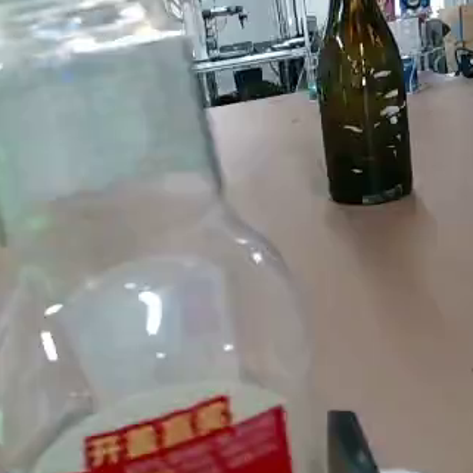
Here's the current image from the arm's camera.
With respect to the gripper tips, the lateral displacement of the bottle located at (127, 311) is 1.2 centimeters to the left.
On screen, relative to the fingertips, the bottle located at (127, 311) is higher.
